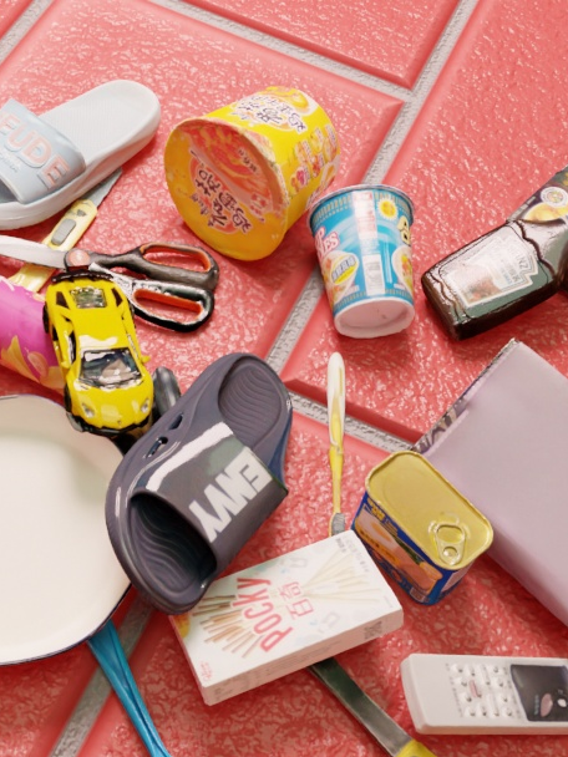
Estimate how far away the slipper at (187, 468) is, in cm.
86.4
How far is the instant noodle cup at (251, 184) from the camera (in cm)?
103.5
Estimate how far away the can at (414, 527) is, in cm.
89.0
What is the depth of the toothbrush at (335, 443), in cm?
95.9
